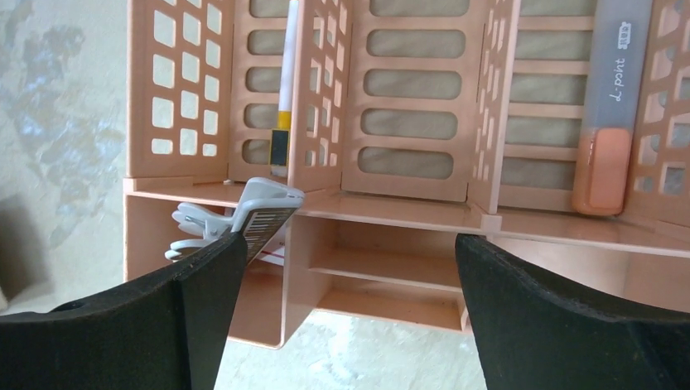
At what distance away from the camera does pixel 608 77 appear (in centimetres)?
18.8

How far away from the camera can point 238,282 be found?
137 millimetres

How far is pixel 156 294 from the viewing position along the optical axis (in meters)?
0.084

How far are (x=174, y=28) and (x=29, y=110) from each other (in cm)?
18.6

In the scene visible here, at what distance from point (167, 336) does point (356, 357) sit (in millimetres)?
179

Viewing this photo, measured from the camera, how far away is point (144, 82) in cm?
17.7

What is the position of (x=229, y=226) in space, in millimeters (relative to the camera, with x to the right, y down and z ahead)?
(-51, 14, 159)

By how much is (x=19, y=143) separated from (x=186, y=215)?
22.9 cm

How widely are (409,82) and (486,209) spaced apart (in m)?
0.104

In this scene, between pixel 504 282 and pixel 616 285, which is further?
pixel 616 285

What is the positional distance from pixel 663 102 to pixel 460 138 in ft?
0.321

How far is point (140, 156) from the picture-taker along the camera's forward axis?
0.176 meters

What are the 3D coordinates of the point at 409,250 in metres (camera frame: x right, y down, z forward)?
(0.039, 0.034, 0.217)

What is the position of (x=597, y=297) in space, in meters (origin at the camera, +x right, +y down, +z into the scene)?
(0.057, 0.023, 0.079)

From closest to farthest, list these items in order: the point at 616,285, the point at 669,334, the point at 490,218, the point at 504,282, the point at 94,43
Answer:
the point at 669,334 < the point at 504,282 < the point at 490,218 < the point at 616,285 < the point at 94,43

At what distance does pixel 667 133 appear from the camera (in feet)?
0.551

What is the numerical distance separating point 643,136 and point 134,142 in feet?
0.841

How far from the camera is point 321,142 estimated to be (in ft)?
0.653

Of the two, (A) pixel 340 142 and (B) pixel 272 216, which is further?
(A) pixel 340 142

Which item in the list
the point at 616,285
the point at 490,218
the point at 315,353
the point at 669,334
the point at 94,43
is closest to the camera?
the point at 669,334

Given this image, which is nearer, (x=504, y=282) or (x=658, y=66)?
(x=504, y=282)

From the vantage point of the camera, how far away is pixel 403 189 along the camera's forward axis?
0.223 metres

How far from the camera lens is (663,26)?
0.178m
